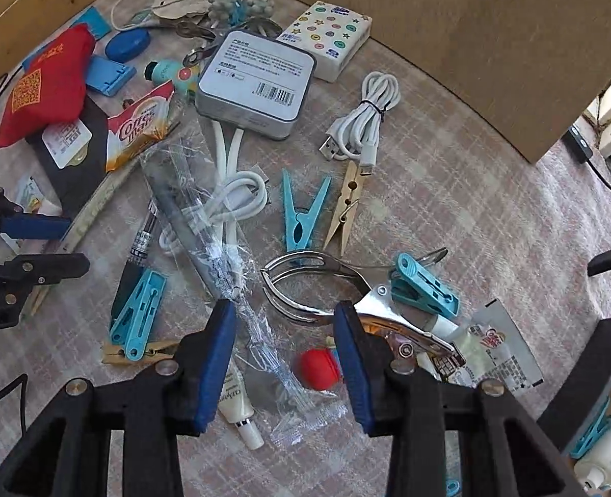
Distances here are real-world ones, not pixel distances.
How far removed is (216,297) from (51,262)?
0.108m

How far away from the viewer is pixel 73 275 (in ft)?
0.537

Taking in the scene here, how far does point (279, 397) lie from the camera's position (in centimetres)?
15.7

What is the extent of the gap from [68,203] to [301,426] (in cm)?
22.2

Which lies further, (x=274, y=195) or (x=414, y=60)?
(x=414, y=60)

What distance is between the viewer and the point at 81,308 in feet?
0.574

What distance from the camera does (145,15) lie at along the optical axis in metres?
0.239

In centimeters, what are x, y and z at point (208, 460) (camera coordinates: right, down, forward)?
(-5.6, 13.1, 15.4)

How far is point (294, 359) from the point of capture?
0.166 meters

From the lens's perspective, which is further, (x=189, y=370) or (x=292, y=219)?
(x=292, y=219)

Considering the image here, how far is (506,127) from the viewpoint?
194mm

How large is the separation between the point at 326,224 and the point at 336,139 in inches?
2.05

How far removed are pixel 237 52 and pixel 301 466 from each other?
0.861ft

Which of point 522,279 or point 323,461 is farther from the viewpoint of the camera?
point 522,279

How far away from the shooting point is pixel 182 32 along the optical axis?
0.613 feet

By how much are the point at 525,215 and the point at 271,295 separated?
0.187 m

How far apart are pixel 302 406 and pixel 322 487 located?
0.059 meters

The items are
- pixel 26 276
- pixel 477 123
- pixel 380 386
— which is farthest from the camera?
pixel 477 123

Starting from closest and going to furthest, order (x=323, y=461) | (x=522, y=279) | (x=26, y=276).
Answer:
(x=26, y=276) < (x=323, y=461) < (x=522, y=279)

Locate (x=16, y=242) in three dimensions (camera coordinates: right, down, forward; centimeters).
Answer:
(-24.0, 0.1, 17.9)

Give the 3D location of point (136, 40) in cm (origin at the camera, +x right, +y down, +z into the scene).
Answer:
(-16.1, -19.9, 22.1)

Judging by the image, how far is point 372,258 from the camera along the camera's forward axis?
183mm

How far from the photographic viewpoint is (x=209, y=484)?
0.490 feet
